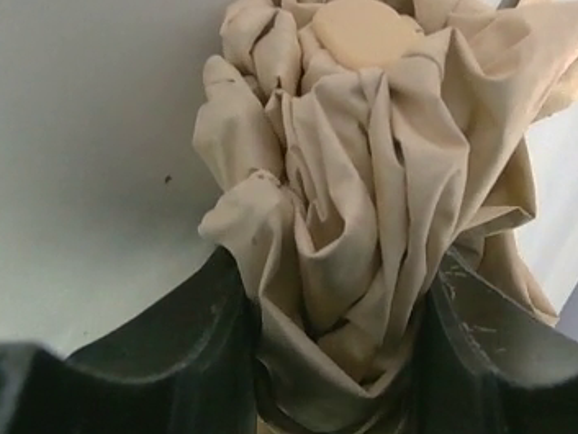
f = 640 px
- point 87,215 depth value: 11.9 cm
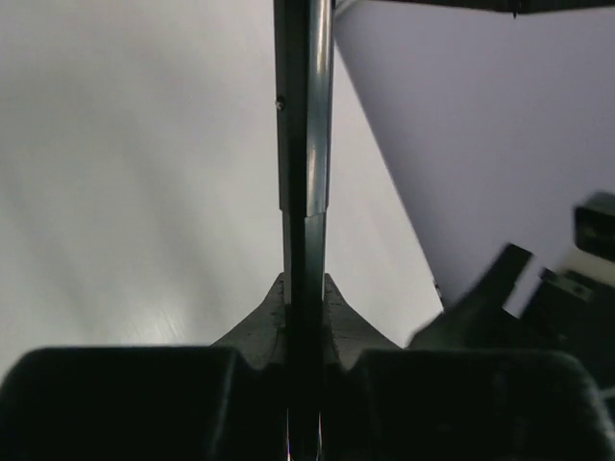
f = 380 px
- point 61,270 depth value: 34.9 cm
